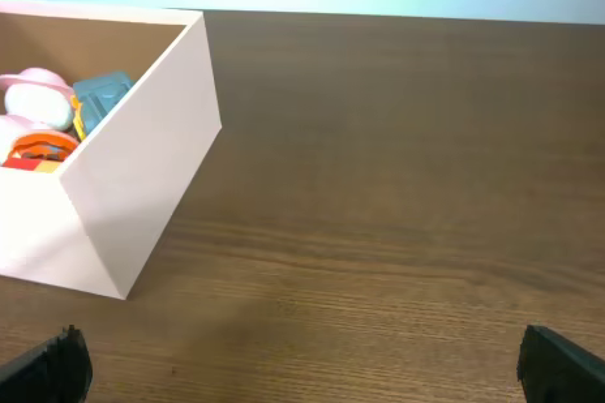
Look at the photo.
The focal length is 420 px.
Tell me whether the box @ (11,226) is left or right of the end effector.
Pretty sure it's left.
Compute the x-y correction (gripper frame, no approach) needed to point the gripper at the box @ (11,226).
Move the gripper 15.0 centimetres to the left and 3.4 centimetres down.
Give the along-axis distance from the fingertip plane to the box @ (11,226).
12.2 centimetres in the pointing direction.
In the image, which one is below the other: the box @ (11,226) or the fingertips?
The fingertips appear below the box @ (11,226) in the image.
